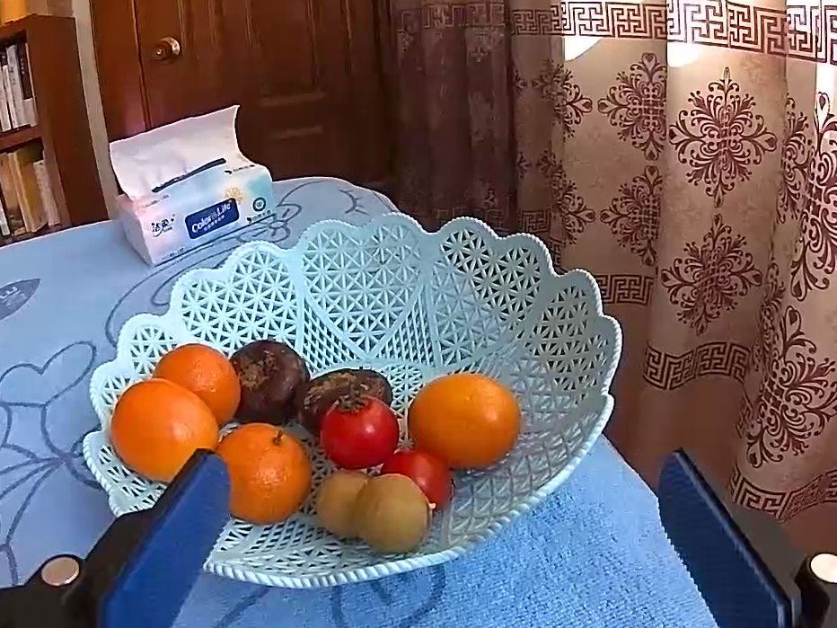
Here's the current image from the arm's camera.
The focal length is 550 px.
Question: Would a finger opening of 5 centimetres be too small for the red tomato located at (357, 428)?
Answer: No.

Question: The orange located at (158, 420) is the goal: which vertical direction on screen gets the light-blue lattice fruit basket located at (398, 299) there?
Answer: Down.

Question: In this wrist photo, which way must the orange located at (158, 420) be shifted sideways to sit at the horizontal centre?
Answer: Right.

